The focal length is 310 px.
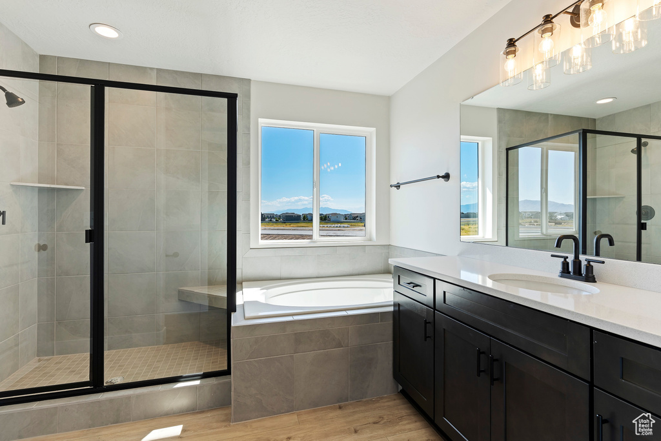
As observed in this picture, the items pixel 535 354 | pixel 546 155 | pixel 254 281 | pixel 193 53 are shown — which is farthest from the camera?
pixel 254 281

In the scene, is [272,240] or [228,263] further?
[272,240]

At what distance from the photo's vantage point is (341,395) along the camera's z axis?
201 cm

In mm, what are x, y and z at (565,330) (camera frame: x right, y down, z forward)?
(738, 344, 986)

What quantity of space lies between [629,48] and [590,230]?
0.74 meters

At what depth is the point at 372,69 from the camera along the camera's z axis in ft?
8.78

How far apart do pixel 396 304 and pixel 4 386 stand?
234 centimetres

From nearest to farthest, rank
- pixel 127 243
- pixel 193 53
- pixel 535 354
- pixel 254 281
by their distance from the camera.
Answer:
pixel 535 354
pixel 127 243
pixel 193 53
pixel 254 281

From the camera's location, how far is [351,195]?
11.0 ft

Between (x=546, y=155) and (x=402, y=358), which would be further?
(x=402, y=358)

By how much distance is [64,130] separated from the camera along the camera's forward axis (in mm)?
1850

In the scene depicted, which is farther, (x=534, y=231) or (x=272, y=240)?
(x=272, y=240)

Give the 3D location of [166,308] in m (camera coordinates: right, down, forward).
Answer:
(-1.06, 0.57, 2.03)

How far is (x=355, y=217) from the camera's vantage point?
3355 mm

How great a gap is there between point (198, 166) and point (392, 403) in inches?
78.5

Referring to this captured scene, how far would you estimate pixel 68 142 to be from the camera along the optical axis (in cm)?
186

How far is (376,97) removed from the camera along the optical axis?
10.7 ft

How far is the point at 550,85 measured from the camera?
5.18 feet

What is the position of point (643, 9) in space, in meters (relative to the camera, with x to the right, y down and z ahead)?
(1.19, -0.80, 1.20)

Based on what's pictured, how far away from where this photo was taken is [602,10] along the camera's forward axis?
4.37 ft

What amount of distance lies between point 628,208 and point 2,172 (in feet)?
10.1

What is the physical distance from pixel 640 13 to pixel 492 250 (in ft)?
4.11

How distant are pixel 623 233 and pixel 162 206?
7.87 feet
